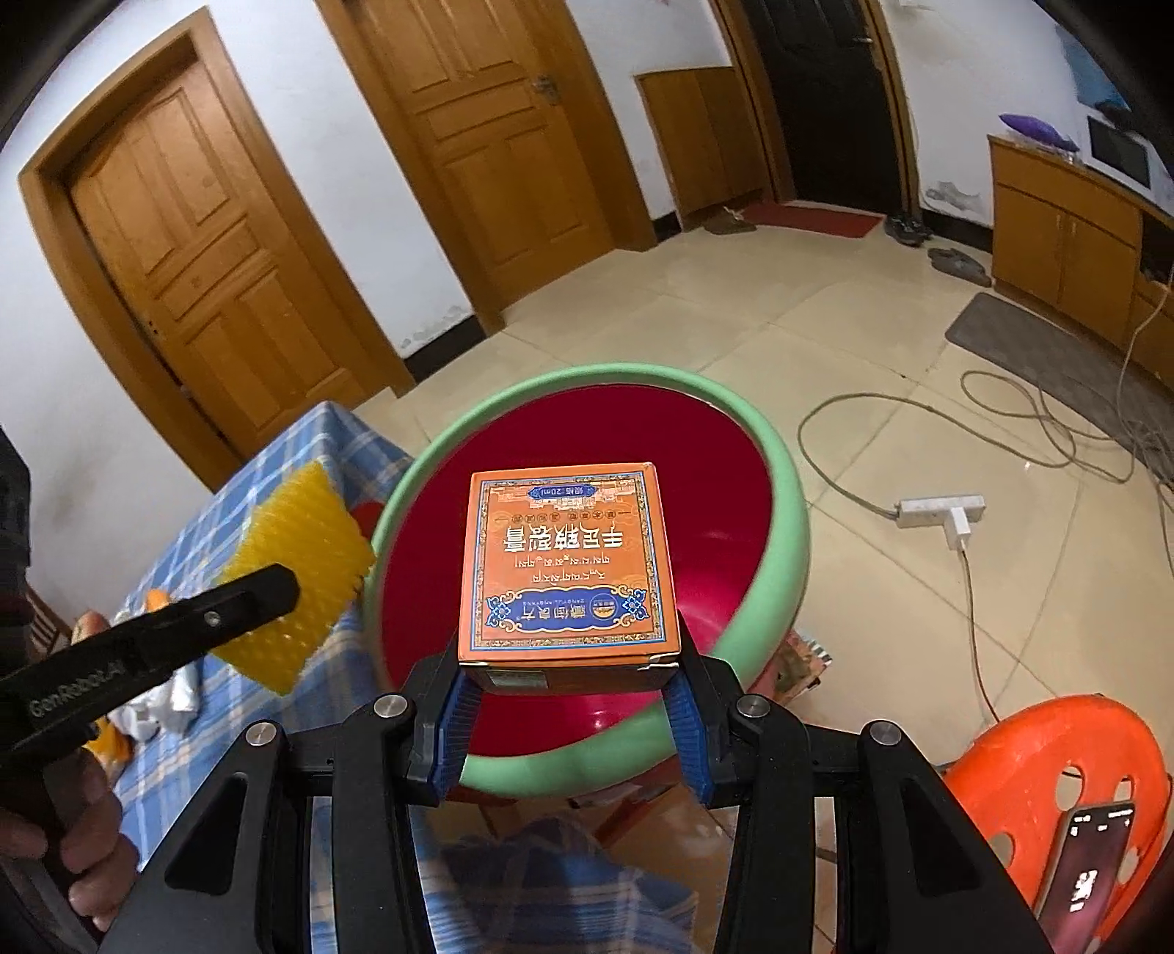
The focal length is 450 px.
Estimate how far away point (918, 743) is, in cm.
43.3
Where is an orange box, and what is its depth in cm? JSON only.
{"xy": [569, 604], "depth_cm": 8.8}
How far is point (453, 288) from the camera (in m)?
1.619
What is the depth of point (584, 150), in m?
1.690
